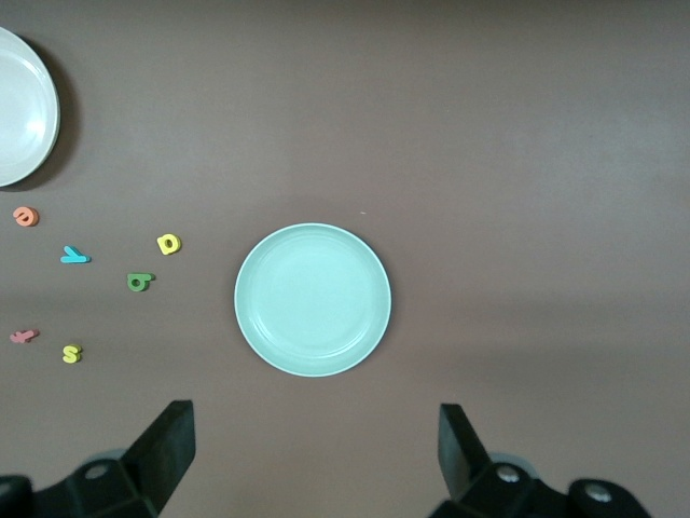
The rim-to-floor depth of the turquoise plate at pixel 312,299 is 1.8 centimetres.
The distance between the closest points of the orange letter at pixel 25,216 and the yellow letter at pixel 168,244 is 16.6 centimetres.
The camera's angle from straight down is 7 deg.
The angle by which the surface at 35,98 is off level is 10 deg.
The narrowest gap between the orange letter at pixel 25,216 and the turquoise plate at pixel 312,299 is 28.4 centimetres.
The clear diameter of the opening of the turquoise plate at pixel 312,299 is 18.8 centimetres.
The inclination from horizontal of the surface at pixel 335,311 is 0 deg.
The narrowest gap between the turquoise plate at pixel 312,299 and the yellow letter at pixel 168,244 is 9.1 centimetres.
